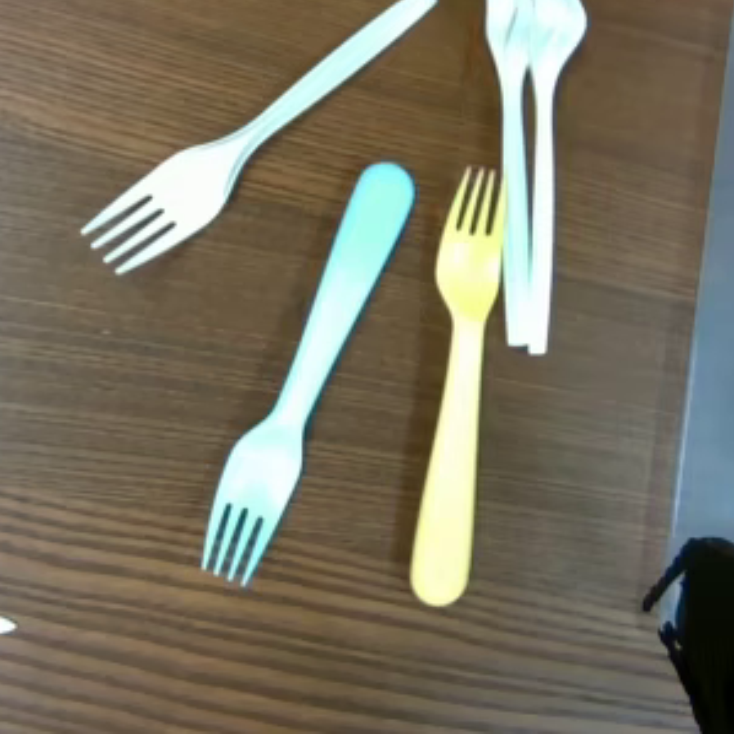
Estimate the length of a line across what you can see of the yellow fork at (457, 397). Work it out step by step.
Physical span: about 16.4 cm
Endpoints: (440, 606), (476, 168)
Span in the image = sqrt((476 - 440)^2 + (606 - 168)^2) = 439 px
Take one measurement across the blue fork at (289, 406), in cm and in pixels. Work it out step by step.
Physical span: about 15.8 cm
Endpoints: (220, 575), (388, 166)
Span in the image = sqrt((388 - 220)^2 + (575 - 166)^2) = 442 px
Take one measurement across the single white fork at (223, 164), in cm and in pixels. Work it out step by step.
Physical span: about 15.8 cm
Endpoints: (103, 255), (431, 9)
Span in the image = sqrt((431 - 103)^2 + (255 - 9)^2) = 410 px
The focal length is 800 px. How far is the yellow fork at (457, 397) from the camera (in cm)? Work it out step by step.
Distance = focal length * physical span / span in the image = 800 * 16.4 / 439 = 29.9 cm
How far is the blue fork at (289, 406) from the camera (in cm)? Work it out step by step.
Distance = focal length * physical span / span in the image = 800 * 15.8 / 442 = 28.6 cm
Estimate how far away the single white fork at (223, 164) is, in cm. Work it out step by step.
Distance = focal length * physical span / span in the image = 800 * 15.8 / 410 = 30.8 cm
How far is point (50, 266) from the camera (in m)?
0.28
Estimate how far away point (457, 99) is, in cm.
31.1
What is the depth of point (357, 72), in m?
0.30
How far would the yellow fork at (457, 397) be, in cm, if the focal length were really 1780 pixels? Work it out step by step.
Distance = focal length * physical span / span in the image = 1780 * 16.4 / 439 = 66.5 cm
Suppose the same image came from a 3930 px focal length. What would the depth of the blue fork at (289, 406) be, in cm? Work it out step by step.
Distance = focal length * physical span / span in the image = 3930 * 15.8 / 442 = 140.5 cm
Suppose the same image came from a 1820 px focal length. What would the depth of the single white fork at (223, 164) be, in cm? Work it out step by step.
Distance = focal length * physical span / span in the image = 1820 * 15.8 / 410 = 70.1 cm
